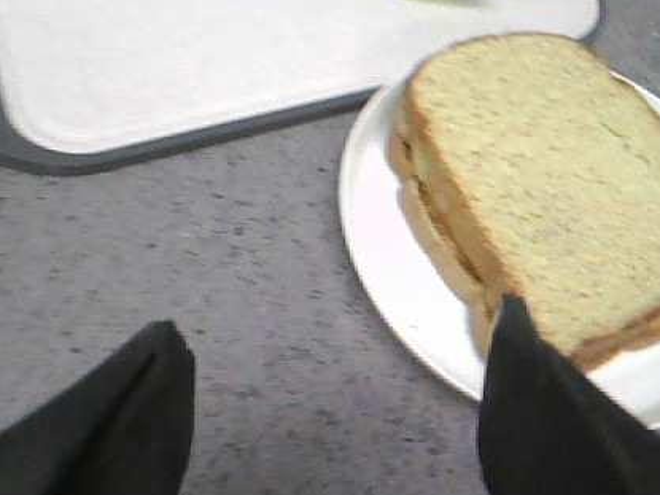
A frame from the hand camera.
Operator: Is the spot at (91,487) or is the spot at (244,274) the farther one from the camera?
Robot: The spot at (244,274).
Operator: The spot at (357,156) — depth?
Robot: Approx. 31.6 centimetres.
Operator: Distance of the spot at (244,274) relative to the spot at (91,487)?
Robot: Approx. 21.6 centimetres.
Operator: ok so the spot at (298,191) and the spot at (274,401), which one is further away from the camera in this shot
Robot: The spot at (298,191).
